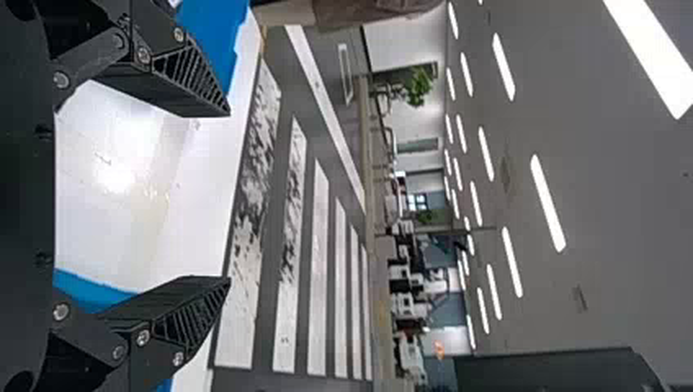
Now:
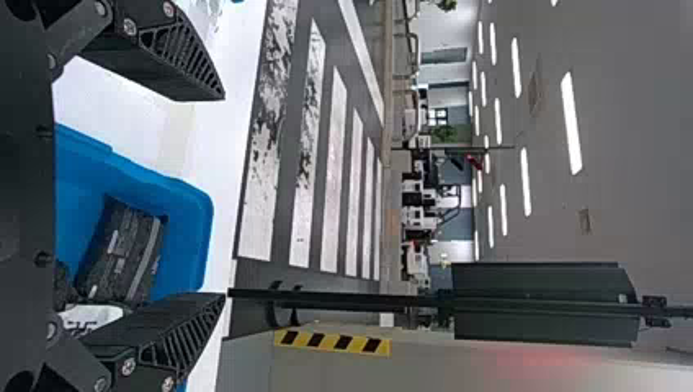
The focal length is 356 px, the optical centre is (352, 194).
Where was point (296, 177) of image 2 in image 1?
[280, 270]
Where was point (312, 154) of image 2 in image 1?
[296, 245]
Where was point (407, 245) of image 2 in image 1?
[399, 337]
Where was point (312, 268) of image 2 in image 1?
[299, 372]
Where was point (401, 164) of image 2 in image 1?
[386, 250]
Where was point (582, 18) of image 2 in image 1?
[539, 109]
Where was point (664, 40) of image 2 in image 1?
[615, 124]
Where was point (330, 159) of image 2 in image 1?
[315, 249]
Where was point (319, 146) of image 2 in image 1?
[303, 237]
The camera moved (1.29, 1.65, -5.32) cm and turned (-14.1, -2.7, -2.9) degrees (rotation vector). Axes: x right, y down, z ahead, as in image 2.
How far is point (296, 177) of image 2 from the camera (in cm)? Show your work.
Same point in image 1: (280, 270)
Lens distortion: small
Corrected for the turn = (280, 270) rotated by (14.1, 2.7, 2.9) degrees = (297, 178)
Disparity in x = 297 - 296 = 1 px, too small to triangulate
Depth by eye: about 288.3 cm
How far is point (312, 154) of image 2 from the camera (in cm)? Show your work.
Same point in image 1: (296, 245)
Lens distortion: small
Corrected for the turn = (296, 245) rotated by (14.1, 2.7, 2.9) degrees = (313, 154)
Disparity in x = 313 - 312 = 1 px, too small to triangulate
Depth by eye: about 326.0 cm
